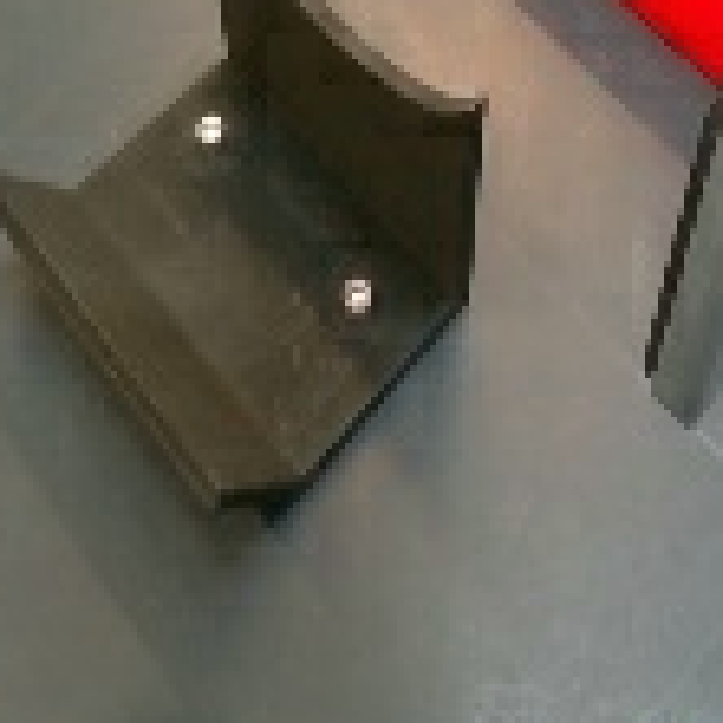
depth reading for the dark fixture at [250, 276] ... 13 in
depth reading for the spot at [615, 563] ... 12 in
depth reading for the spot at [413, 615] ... 12 in
